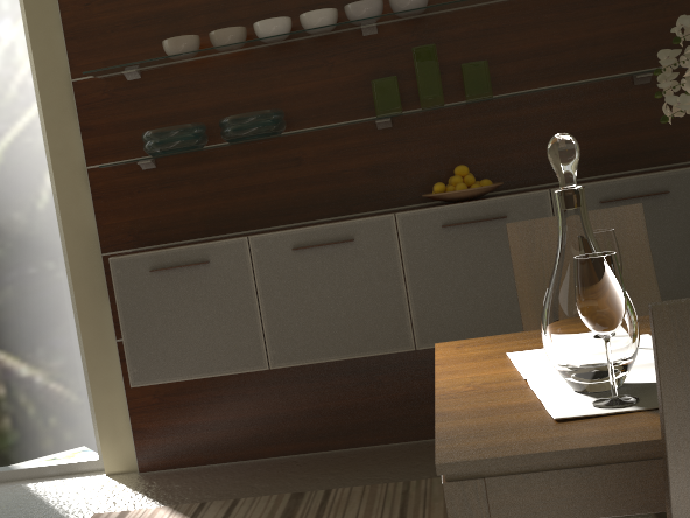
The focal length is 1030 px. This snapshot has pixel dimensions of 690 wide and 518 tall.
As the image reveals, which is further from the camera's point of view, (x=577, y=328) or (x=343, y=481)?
(x=343, y=481)

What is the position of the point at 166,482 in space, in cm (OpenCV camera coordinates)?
(-80, 100, 457)

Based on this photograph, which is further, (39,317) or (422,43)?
(39,317)

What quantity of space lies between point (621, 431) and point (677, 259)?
2.81 meters

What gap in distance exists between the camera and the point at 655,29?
442 cm

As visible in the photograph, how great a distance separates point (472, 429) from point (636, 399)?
0.84 feet

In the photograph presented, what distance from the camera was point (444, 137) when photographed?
4.53 metres

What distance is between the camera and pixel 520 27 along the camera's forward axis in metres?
4.46

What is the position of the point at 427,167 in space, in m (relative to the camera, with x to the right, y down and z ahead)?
(0.35, -0.40, 4.55)

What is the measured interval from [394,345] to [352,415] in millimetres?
552

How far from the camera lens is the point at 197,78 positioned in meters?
4.60

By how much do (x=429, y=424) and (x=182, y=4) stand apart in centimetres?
217

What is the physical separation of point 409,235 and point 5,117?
6.80ft

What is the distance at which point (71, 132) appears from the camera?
15.4 feet

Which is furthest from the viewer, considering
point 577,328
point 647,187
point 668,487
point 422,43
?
point 422,43

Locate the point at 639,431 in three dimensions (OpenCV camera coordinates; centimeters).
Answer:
(41, 24, 149)

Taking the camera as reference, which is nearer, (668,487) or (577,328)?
(668,487)

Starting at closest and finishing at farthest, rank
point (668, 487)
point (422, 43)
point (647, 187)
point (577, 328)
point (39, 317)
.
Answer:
point (668, 487), point (577, 328), point (647, 187), point (422, 43), point (39, 317)

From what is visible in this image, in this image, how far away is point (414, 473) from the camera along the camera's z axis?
4189 millimetres

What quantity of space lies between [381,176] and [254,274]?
0.73 metres

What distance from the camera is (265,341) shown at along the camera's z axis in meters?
4.34

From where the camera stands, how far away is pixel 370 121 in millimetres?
4387

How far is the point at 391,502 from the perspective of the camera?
385 cm
